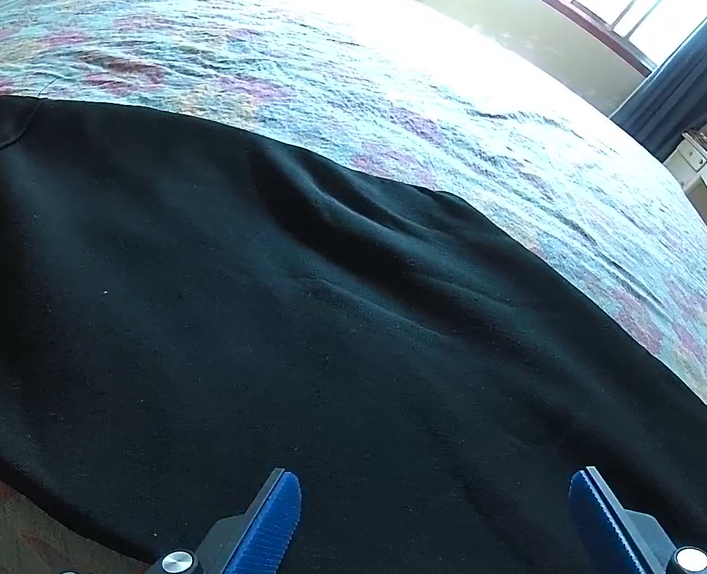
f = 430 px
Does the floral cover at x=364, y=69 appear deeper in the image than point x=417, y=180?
yes
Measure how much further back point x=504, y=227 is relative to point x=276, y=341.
It's 0.166 m farther away.
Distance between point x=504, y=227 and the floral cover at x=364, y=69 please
~0.298 m
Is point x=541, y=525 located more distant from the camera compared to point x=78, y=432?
yes
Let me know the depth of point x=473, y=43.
Its depth is about 1.063 m.
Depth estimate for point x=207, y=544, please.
Looks like 0.077 m.
